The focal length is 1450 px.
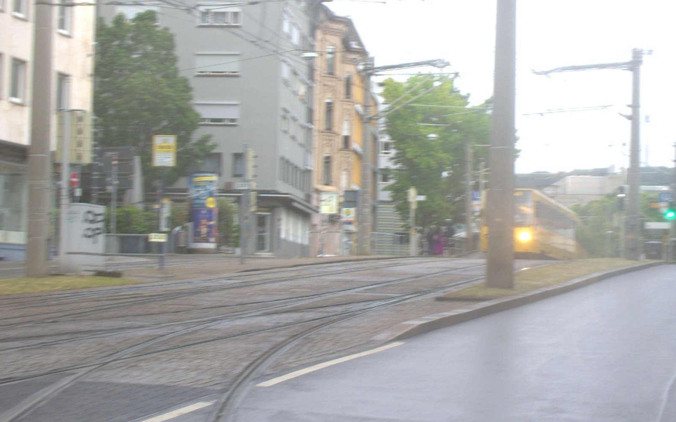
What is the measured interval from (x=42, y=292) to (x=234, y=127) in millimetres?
53029

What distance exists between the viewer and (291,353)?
15238 mm

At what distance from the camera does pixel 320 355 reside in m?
14.9

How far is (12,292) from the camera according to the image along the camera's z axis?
994 inches

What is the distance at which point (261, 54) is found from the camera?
78.4 m

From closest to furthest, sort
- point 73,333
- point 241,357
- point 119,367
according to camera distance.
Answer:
1. point 119,367
2. point 241,357
3. point 73,333

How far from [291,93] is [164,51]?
8.13 metres

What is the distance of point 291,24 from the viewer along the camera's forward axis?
78.4 meters

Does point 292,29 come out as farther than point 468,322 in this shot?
Yes

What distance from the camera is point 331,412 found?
10.7 m

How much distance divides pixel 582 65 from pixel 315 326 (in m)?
36.8

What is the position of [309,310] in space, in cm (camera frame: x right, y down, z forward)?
(-43, 150, 2190)

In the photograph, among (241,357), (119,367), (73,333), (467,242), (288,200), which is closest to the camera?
(119,367)

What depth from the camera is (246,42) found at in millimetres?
78540

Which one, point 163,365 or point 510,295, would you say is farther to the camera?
point 510,295

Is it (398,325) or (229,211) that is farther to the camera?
(229,211)

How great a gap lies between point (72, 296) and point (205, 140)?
54.2 metres

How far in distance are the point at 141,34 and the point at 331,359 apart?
199 ft

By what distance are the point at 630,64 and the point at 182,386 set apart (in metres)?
43.2

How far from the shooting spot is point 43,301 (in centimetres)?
2316

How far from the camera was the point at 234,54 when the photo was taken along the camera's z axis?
7856cm

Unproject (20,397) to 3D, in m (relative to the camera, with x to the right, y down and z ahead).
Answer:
(-2.46, 1.44, 11.21)

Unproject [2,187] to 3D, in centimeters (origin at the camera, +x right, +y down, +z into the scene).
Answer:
(-1197, -84, 5158)
